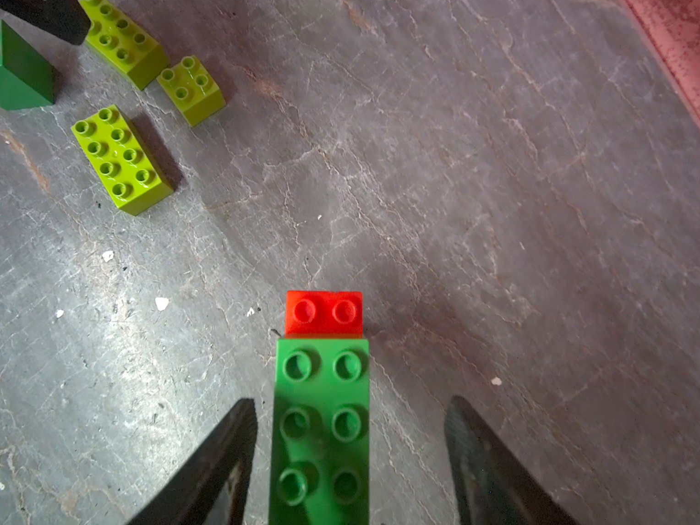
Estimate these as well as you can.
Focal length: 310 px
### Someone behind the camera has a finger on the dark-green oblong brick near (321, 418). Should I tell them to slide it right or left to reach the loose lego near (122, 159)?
left

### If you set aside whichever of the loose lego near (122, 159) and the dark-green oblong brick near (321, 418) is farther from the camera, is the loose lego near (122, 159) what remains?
no

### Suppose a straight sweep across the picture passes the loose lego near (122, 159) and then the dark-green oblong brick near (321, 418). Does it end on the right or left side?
right

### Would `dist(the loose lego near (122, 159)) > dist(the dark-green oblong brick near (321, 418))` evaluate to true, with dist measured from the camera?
yes

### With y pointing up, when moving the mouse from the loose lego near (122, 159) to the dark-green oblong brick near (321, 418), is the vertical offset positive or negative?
negative

